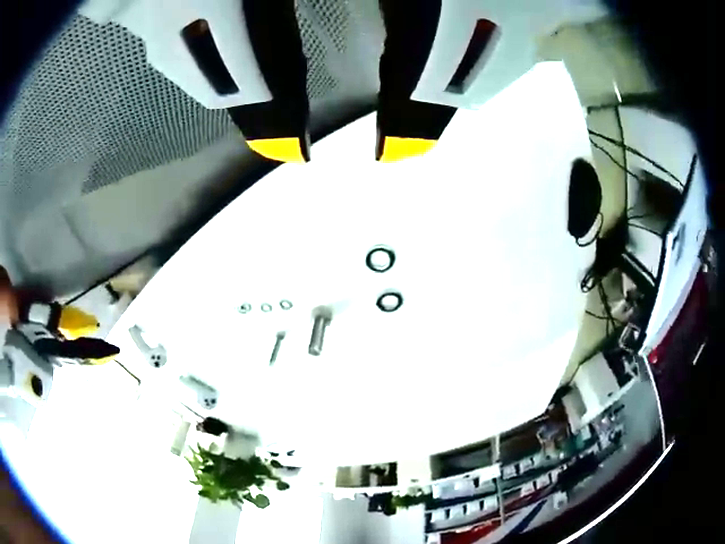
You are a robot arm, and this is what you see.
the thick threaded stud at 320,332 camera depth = 31.7 cm
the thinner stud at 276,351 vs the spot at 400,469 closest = the thinner stud at 276,351
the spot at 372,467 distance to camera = 306.0 cm
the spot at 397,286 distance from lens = 31.0 cm
